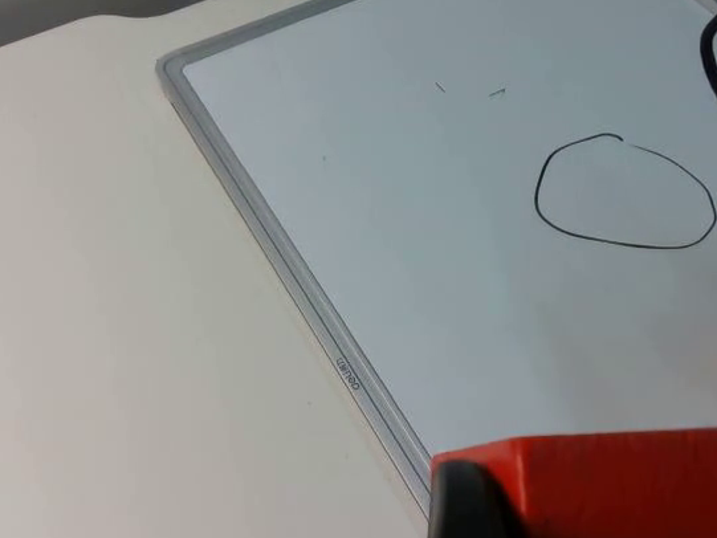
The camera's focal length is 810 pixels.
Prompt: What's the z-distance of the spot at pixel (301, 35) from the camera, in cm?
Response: about 60.9 centimetres

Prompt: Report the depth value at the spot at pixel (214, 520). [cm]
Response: about 40.1 centimetres

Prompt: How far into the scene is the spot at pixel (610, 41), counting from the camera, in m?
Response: about 0.591 metres

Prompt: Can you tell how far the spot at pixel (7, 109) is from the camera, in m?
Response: about 0.576 metres

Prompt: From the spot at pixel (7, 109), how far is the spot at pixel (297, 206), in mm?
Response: about 227 millimetres

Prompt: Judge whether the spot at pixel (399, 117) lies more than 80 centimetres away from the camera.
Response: no

